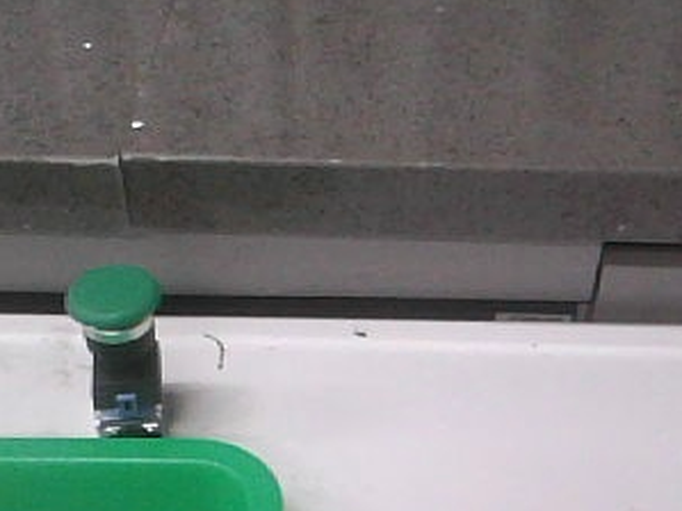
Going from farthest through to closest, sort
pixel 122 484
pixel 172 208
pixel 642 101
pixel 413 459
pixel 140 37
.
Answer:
pixel 140 37, pixel 642 101, pixel 172 208, pixel 413 459, pixel 122 484

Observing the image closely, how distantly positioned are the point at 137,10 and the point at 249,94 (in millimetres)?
110

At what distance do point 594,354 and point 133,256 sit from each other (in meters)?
0.230

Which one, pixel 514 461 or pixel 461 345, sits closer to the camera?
pixel 514 461

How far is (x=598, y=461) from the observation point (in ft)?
1.597

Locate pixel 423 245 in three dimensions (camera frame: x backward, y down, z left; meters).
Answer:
(-0.546, -0.005, -0.040)

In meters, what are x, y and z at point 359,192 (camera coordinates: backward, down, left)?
(-0.513, -0.028, -0.008)

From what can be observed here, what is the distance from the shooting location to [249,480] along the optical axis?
0.437 m

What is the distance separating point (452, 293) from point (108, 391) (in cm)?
18.6

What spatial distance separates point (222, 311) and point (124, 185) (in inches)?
3.65

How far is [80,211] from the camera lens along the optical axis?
1.702 feet

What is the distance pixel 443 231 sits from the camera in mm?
524

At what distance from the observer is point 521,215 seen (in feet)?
1.700

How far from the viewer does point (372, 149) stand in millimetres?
515

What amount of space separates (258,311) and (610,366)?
178 millimetres

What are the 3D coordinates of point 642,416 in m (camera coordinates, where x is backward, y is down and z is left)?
(-0.510, 0.074, -0.138)

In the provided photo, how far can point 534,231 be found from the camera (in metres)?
0.523

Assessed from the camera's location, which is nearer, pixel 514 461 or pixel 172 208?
pixel 514 461

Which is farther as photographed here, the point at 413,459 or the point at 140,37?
the point at 140,37

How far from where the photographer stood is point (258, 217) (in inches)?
20.58

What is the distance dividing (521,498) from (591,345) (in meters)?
0.109

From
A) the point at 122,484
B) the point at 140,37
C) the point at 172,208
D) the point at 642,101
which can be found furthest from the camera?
the point at 140,37

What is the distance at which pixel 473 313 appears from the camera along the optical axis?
0.572 meters
